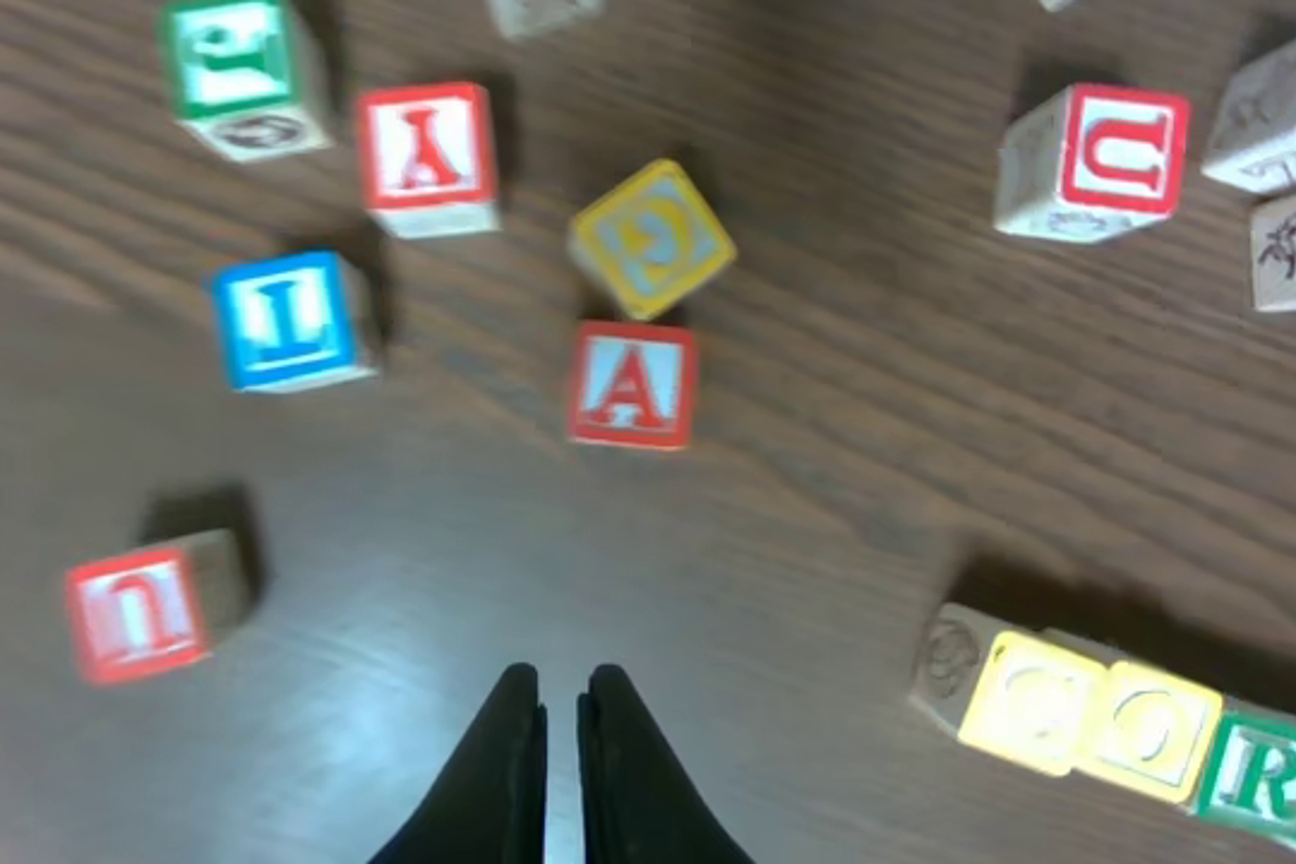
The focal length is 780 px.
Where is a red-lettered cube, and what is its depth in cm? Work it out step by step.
Location: (426, 123)
Opposite edges: (421, 88), (434, 236)
Span in pixels = √((434 - 421)² + (236 - 88)²) = 149 px
True span ≈ 3.7 cm
Distance from the camera = focal length · true span / span in pixels = 780 · 3.7 / 149 = 19.4 cm
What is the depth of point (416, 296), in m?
0.22
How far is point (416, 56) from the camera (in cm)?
22.2
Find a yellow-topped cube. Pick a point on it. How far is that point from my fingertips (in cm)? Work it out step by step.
Where the fingertips would meet: pixel (549, 709), depth ≈ 9.5 cm
Yellow-topped cube: pixel (651, 243), depth ≈ 19.2 cm
Ahead = object depth - fingertip depth = 19.2 - 9.5 = 9.7 cm
Right of the fingertips ≈ 2.4 cm
Down from the fingertips ≈ -8.0 cm
Straight-line distance = √(ahead² + right² + down²) = √(9.7² + 2.4² + (-8.0)²) = 12.8 cm
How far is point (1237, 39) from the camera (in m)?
0.22
